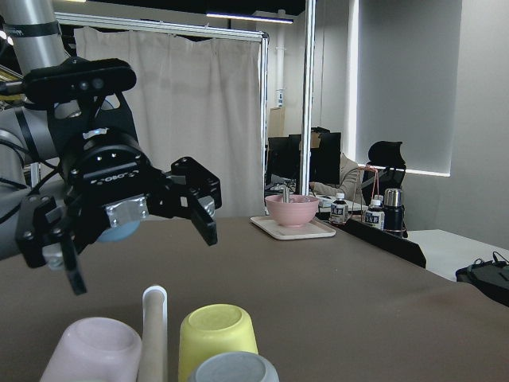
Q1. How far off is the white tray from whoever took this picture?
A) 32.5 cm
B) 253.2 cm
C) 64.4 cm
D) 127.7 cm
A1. D) 127.7 cm

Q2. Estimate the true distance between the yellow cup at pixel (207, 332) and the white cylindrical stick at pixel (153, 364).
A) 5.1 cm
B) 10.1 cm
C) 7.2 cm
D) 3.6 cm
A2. A) 5.1 cm

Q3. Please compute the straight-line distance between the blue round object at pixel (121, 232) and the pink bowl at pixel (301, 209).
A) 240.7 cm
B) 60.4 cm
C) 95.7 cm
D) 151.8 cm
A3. C) 95.7 cm

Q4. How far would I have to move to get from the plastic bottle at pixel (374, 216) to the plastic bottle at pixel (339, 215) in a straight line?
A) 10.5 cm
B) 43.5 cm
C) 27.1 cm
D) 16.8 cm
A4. D) 16.8 cm

